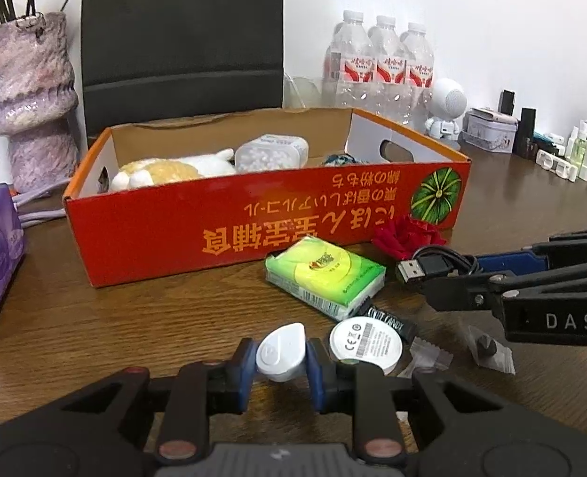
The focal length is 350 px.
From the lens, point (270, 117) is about 16.9in away.
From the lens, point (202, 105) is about 15.9in away.
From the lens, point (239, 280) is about 9.5in away.
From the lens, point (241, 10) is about 14.2in away.
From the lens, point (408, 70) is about 20.8in away.
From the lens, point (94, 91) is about 13.7in away.
